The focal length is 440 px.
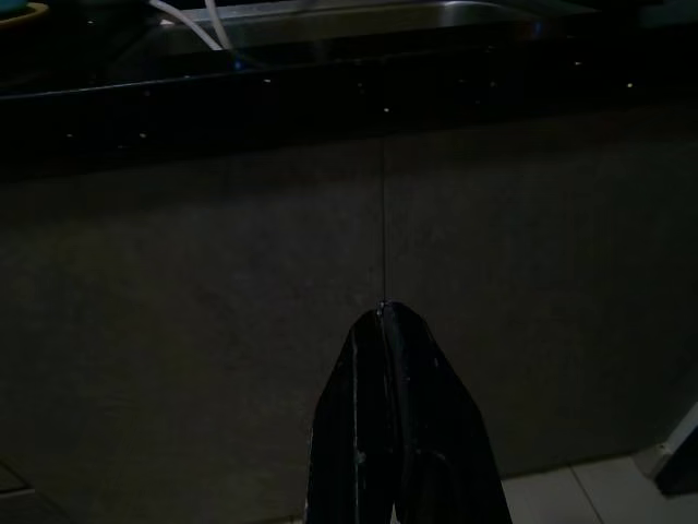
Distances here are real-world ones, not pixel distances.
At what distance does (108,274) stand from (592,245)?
1.565ft

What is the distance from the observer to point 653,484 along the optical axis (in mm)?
818

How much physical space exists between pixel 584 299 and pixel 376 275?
263 mm

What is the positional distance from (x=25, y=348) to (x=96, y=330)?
7.1 centimetres

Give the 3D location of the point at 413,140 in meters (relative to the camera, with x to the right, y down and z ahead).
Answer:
(0.057, -0.095, 0.358)

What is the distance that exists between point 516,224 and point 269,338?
0.28 metres

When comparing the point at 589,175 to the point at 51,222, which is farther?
the point at 589,175

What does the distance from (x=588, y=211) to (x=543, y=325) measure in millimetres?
162

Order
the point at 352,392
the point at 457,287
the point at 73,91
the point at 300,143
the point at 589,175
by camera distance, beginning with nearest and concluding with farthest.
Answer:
1. the point at 352,392
2. the point at 73,91
3. the point at 300,143
4. the point at 589,175
5. the point at 457,287

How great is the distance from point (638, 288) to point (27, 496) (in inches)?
31.96

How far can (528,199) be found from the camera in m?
0.41

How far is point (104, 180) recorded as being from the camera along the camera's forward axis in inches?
13.23

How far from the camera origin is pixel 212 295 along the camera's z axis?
42.0 cm

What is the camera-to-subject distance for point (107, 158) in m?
0.32

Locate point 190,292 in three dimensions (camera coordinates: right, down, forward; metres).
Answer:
(-0.144, 0.033, 0.413)

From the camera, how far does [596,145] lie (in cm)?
38.8

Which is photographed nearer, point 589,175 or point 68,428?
point 589,175

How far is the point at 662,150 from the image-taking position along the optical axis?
0.40m

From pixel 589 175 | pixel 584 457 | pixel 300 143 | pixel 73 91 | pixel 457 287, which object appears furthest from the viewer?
pixel 584 457

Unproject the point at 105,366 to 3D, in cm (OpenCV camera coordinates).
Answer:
(-24.6, 11.2, 45.4)

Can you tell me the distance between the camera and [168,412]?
1.686ft

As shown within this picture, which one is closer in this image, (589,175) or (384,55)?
(384,55)

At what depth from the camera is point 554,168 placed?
1.300 ft
